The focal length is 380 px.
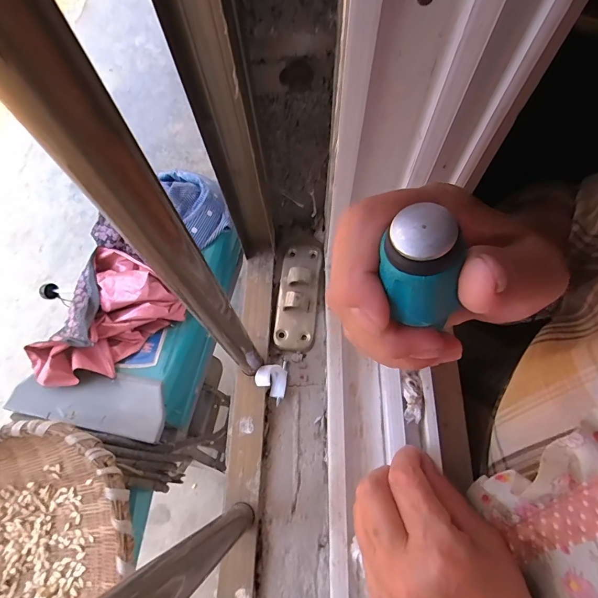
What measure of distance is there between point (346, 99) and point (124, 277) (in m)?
0.626

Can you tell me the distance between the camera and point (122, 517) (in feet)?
1.616

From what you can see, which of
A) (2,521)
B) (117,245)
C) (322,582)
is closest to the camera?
(322,582)

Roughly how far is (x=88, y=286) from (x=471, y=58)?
751mm

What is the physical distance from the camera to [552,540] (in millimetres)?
216

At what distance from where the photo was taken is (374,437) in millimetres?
296

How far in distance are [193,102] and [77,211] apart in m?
1.658

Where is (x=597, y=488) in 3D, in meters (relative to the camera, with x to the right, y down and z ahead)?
(0.150, 0.095, 0.189)

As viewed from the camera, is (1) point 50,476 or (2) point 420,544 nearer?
(2) point 420,544

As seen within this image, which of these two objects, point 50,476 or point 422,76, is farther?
point 50,476

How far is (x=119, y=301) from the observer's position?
69.1cm

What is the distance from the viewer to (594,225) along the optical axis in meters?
0.263

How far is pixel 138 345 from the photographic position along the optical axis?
0.710m

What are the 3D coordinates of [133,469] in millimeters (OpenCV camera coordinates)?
(-260, 268, 591)

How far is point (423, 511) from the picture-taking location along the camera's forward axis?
204mm

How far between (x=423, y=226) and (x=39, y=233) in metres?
1.737

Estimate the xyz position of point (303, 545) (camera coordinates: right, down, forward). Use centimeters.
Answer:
(0.3, 17.5, 26.7)

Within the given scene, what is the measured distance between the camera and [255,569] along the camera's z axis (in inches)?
10.54

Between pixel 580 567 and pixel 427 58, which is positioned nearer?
pixel 427 58

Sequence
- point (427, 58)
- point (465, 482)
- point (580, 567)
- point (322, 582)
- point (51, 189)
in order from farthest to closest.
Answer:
1. point (51, 189)
2. point (465, 482)
3. point (322, 582)
4. point (580, 567)
5. point (427, 58)

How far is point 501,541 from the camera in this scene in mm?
224

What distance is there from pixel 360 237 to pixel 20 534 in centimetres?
74.2

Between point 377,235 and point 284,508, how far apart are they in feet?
0.785
